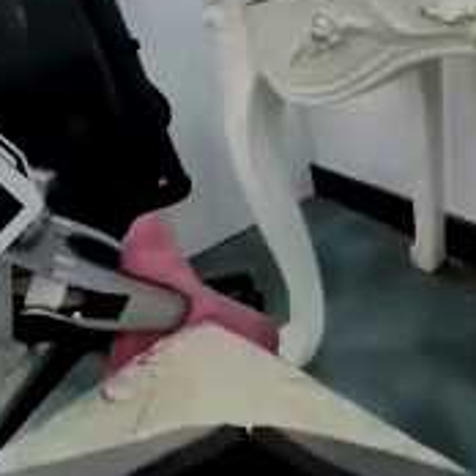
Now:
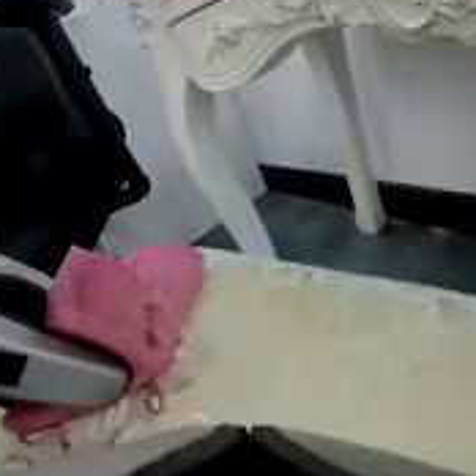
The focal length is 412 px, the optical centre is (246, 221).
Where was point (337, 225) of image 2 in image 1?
[390, 252]
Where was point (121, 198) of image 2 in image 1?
[158, 197]
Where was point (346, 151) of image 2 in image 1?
[418, 176]
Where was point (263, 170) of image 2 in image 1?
[315, 172]
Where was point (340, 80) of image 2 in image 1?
[430, 100]
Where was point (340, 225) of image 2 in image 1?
[393, 253]
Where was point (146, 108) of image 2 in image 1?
[198, 86]
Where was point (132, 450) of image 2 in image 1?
on the gripper
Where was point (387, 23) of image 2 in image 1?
out of view
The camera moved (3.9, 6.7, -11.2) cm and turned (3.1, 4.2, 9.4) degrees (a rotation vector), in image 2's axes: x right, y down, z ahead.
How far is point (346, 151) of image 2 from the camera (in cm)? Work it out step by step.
In image 1: (418, 176)
Lens distortion: too large to triangulate
Estimated depth ≈ 89.8 cm
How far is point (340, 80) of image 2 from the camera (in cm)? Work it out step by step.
In image 1: (430, 100)
Lens distortion: too large to triangulate
Estimated depth ≈ 82.3 cm
